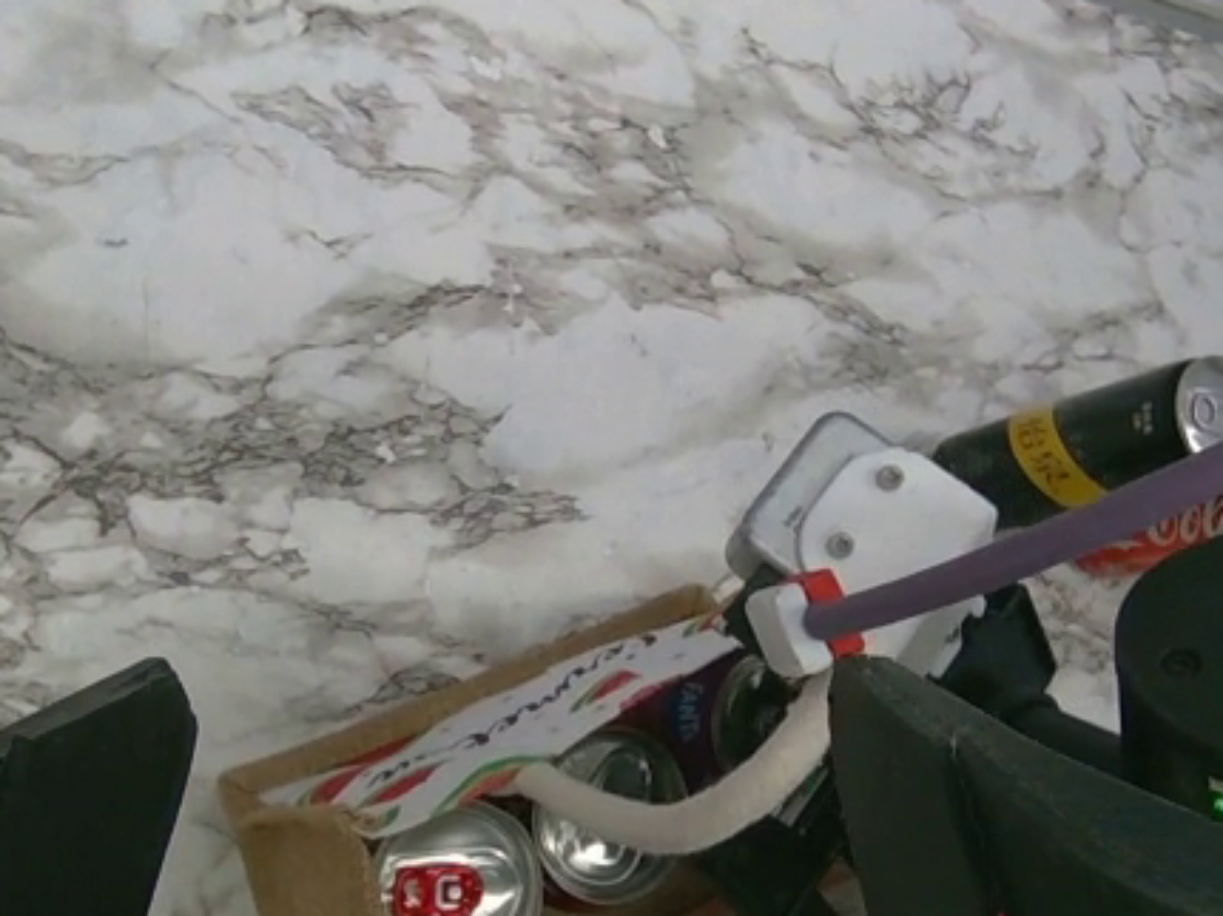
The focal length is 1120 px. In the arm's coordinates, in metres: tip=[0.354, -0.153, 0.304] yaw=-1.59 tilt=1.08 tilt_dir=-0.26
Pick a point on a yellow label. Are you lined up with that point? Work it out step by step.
Yellow label: at (1042, 453)
Going straight down, the gripper lands at: (216, 708)
Error right in the image ~ 0.336 m
Error up in the image ~ 0.108 m
Image right, in the arm's axes = (cos(yaw), sin(yaw)) = (cos(-1.59), sin(-1.59)) = (-0.019, -1.000)
Image up, in the arm's axes = (-sin(yaw), cos(yaw)) = (1.000, -0.019)
Move = error right * image right + error up * image up = 0.336 * (-0.019, -1.000) + 0.108 * (1.000, -0.019) = (0.102, -0.338) m
Goal = tip + move = (0.354, -0.153) + (0.102, -0.338) = (0.456, -0.491) m
Length of the move = sqrt(0.102**2 + (-0.338)**2) = 0.353 m
Lined up (within 0.02 m)? 0.353 >= 0.02, so no
